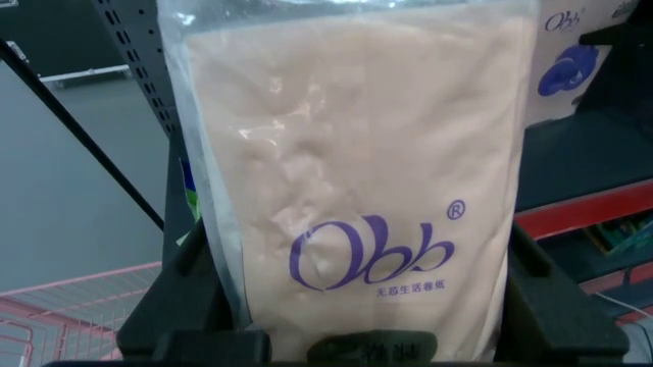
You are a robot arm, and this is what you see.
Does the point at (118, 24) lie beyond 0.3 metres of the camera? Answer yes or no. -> yes
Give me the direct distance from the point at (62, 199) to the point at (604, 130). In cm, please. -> The point at (62, 199) and the point at (604, 130) are 202.1 centimetres apart.
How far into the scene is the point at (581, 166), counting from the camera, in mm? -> The distance from the camera to the point at (581, 166) is 430 millimetres.
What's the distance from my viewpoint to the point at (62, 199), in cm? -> Looking through the camera, the point at (62, 199) is about 161.0 centimetres away.
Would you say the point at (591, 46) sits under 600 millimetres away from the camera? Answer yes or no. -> yes
